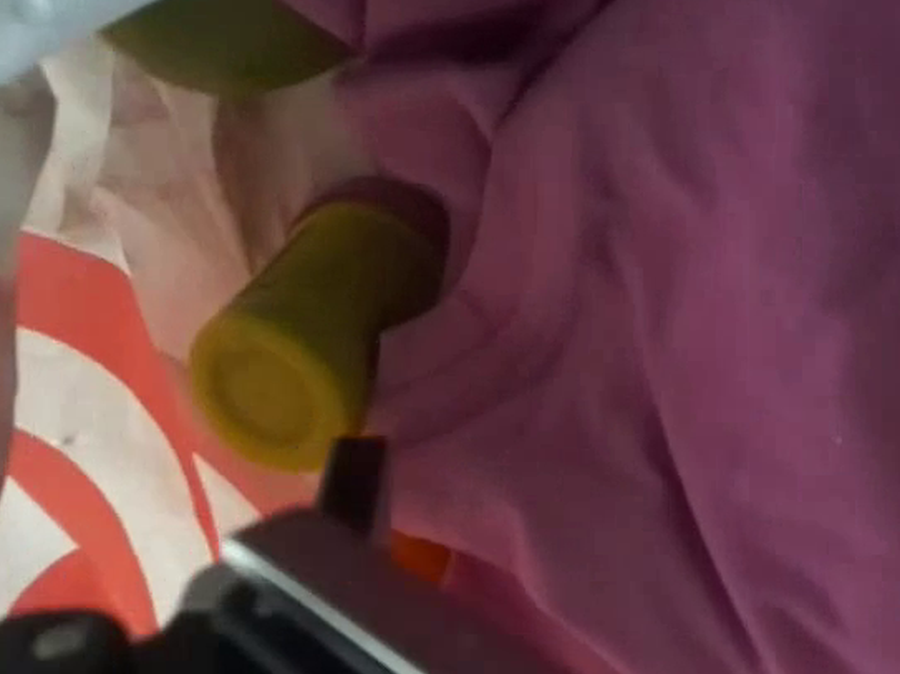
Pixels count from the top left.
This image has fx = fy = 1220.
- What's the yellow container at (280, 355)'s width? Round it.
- 3 centimeters
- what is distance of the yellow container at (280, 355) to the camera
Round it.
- 25 centimeters
